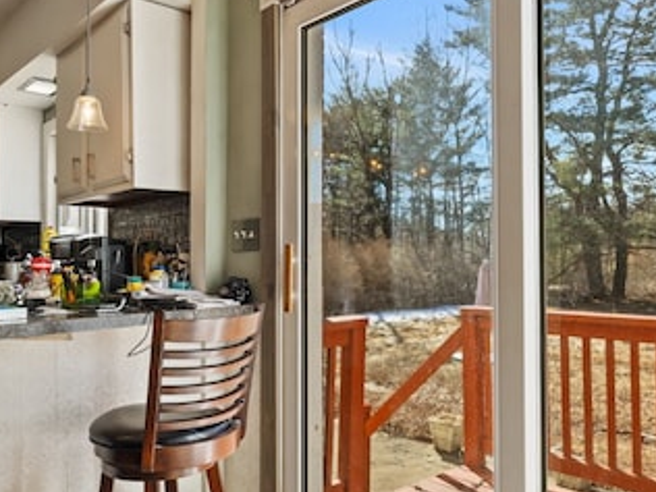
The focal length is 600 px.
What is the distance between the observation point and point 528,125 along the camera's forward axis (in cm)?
158

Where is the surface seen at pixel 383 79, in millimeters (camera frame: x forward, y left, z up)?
(2112, -188, 571)

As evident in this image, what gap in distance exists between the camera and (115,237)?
10.7 ft

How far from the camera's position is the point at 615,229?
1564 mm

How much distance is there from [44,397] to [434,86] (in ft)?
5.43

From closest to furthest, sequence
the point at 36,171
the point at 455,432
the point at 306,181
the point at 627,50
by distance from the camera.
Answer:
1. the point at 627,50
2. the point at 455,432
3. the point at 306,181
4. the point at 36,171

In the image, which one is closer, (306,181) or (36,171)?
(306,181)

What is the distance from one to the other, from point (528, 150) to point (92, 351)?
159 cm

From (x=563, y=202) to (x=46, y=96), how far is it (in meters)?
3.51

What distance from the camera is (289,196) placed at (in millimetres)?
2258

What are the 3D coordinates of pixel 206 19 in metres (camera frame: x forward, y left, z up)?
(2.57, 0.52, 0.95)

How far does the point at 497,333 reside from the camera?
1.59 meters

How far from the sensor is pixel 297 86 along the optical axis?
2271 millimetres

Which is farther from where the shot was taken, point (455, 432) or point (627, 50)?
point (455, 432)

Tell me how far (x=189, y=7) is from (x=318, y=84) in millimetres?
813

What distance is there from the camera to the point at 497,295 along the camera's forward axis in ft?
5.26

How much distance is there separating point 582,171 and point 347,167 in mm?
847

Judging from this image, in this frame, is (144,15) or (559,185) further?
(144,15)

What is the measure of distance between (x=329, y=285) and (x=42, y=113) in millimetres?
3031

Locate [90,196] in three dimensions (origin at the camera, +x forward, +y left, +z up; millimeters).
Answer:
(2907, 1169, 239)

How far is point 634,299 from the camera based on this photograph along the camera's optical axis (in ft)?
5.14

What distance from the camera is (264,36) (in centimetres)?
239

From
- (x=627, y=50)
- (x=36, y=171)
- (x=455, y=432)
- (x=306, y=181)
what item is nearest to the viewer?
(x=627, y=50)
